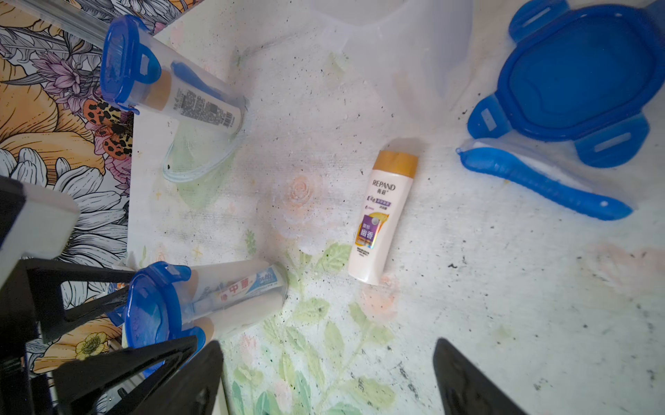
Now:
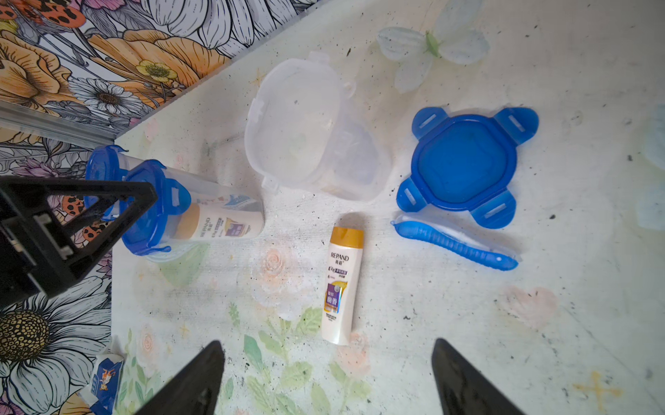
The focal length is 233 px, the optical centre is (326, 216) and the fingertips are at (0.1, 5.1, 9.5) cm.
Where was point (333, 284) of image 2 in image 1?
[370, 215]
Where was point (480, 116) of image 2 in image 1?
[623, 7]
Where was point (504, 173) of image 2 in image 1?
[640, 91]
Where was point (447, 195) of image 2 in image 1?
[544, 119]
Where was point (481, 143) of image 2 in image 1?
[616, 48]
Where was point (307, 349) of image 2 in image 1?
[326, 287]
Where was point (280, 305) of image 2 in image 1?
[302, 237]
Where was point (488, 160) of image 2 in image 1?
[620, 72]
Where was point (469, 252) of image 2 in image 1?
[560, 193]
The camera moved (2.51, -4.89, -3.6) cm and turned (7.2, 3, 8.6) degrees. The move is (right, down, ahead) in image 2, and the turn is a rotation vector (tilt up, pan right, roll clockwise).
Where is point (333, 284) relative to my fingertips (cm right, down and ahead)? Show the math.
Match in image 1: (370, 215)
Lens distortion: small, but non-square pixels can throw off triangulation
Depth by eye ≈ 26.2 cm
Right of the camera ≈ 0.8 cm
Down from the camera ≈ 7.1 cm
From the fingertips = (right, down, depth) − fingertips = (0.8, 7.1, 26.2) − (0.1, 5.1, 9.5) = (0.7, 2.0, 16.7) cm
Would closing now pinch that exact spot? no
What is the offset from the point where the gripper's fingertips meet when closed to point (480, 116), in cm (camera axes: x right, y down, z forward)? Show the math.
Match in image 1: (623, 7)
Lens distortion: small
With the camera's turn undone = (623, 7) rotated by (-7.2, -3, -8.6) degrees = (540, 31)
Shift in y = 31 − 116 = -85 px
Pixels from centre = 31 − 216 = -185 px
Depth = (focal length × move down − pixels from centre × move ahead) / shift = (233 × (-4.89) − (-185) × (-3.6)) / (-85) = (-1139.37 − 666) / (-85) = -1805.37 / (-85) = 21.2 cm
Right of the camera ≈ 14.0 cm
Down from the camera ≈ -8.6 cm
From the fingertips = (right, down, depth) − fingertips = (14.0, -8.6, 21.2) − (0.1, 5.1, 9.5) = (13.9, -13.7, 11.7) cm
Would closing now pinch that exact spot? no
